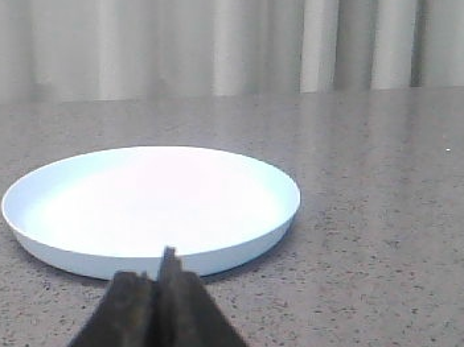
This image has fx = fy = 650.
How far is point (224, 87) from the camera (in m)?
0.761
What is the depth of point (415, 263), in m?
0.350
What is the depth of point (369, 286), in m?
0.329
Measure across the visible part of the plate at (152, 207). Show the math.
Actual size ≈ 17.4 cm
Edges: (3, 216), (299, 208)
Apparent size = sqrt((299 - 3)^2 + (216 - 208)^2) = 296 px
